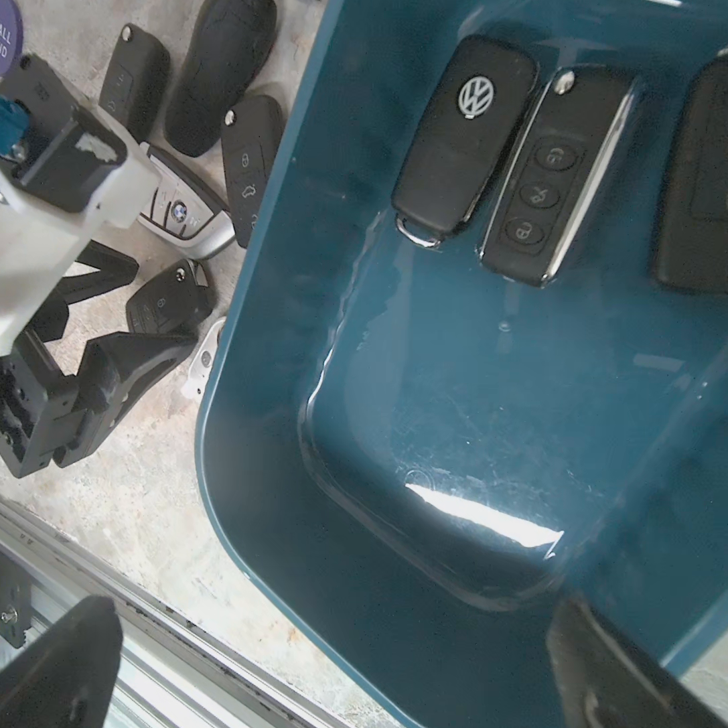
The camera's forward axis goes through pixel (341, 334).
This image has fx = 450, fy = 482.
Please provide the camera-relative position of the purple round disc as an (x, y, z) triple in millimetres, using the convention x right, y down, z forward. -237, -229, 328
